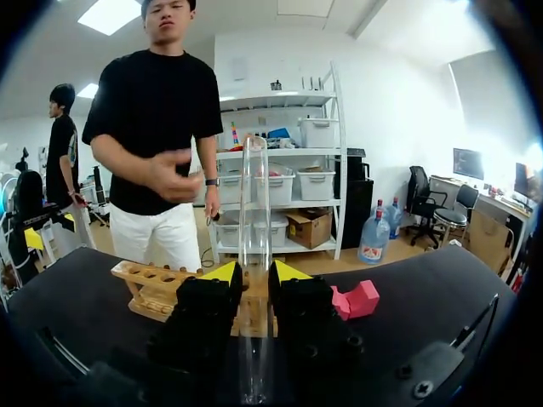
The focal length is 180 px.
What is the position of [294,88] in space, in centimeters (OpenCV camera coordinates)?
(26.3, -119.8, 158.8)

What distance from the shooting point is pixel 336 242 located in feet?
5.08

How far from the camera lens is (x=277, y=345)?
169 mm

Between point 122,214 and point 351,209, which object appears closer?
point 122,214

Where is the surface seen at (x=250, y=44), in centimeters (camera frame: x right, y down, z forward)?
(-20.0, -179.2, 142.7)

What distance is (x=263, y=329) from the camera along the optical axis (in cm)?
8.4

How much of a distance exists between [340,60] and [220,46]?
138.4 cm

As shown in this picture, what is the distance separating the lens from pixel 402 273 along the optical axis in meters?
0.27

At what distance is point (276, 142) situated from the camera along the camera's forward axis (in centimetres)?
152.3

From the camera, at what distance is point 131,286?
18.9 cm

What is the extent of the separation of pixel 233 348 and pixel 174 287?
108 mm

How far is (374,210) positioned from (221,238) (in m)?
1.53

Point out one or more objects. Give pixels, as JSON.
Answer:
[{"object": "test tube", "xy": [253, 213]}]

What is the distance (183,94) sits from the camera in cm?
42.8

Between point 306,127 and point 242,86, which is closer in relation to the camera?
point 306,127

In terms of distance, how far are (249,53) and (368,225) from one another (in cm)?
214.4

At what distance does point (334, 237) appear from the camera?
1717 millimetres
